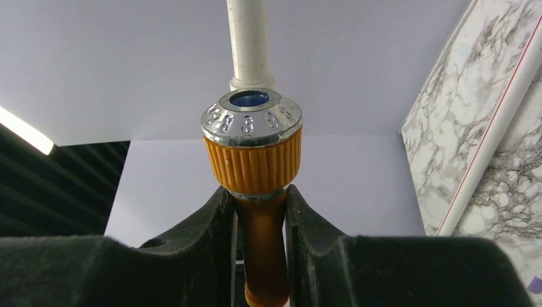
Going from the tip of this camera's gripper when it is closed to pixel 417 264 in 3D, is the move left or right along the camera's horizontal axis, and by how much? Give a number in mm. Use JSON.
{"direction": "right", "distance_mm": 22}

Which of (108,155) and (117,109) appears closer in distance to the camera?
(117,109)

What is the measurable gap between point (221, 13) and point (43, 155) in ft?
6.80

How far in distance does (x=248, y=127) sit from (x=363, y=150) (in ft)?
2.85

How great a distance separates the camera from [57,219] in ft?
6.74

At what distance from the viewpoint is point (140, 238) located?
31.68 inches

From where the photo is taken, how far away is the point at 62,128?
0.92 metres

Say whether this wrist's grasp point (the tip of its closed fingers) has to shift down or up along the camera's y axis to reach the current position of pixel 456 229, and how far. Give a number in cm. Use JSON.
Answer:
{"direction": "down", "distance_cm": 13.8}

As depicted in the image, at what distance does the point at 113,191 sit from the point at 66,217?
0.56 meters

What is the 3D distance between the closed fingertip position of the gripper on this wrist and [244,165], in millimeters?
54

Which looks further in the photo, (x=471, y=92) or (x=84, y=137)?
(x=84, y=137)

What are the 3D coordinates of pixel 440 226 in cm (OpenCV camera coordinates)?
(36.1, 15.4, 59.3)

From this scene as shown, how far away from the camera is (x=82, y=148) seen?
230.4 centimetres

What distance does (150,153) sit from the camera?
94.9 cm

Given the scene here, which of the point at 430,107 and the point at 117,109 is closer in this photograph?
the point at 430,107

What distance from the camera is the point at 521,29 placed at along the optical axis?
16.45 inches

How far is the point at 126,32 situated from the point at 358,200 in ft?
2.42

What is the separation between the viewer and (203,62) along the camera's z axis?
0.67 meters

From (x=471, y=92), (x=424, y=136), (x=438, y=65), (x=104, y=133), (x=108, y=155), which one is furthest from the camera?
(x=108, y=155)

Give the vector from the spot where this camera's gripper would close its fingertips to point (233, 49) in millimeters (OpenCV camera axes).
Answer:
(-22, -91, 40)

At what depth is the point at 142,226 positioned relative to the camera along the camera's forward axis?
0.82m

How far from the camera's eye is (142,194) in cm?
87.5

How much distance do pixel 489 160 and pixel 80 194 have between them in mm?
2682

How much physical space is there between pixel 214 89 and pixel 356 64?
1.224 feet

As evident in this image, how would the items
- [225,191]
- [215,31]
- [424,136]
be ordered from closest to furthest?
1. [225,191]
2. [215,31]
3. [424,136]

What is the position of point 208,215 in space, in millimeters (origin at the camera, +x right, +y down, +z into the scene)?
(-23, 21, 99)

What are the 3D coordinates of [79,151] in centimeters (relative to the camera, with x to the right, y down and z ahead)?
(-159.7, -3.1, 227.2)
